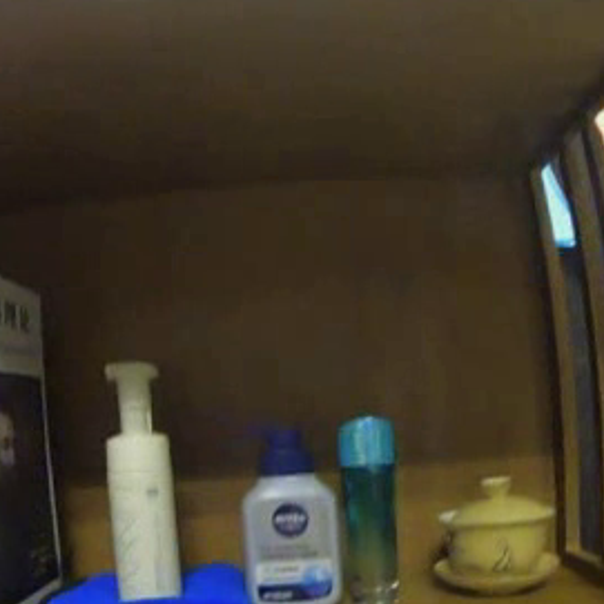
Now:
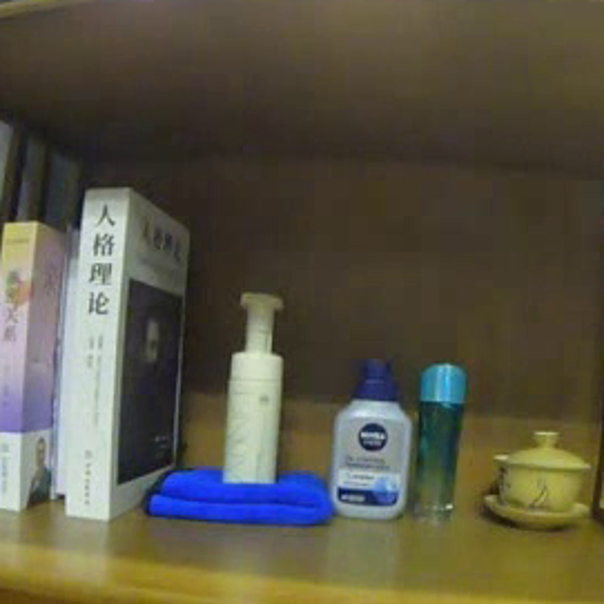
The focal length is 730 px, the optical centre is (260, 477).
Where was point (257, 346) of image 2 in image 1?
[134, 427]
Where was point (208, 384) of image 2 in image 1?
[86, 477]
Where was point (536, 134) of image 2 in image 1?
[433, 128]
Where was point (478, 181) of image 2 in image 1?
[367, 195]
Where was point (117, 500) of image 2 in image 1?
out of view
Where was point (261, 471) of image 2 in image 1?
[162, 580]
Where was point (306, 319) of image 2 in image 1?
[189, 386]
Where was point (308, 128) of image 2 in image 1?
[159, 152]
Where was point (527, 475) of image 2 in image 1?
[483, 536]
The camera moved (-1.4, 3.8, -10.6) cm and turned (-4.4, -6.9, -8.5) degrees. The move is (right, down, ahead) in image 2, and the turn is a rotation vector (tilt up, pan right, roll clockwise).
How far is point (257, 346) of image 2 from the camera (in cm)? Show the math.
Same point in image 1: (134, 427)
Lens distortion: too large to triangulate
Depth ≈ 57.6 cm
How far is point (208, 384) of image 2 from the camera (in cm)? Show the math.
Same point in image 1: (86, 477)
Lens distortion: too large to triangulate
Depth ≈ 68.0 cm
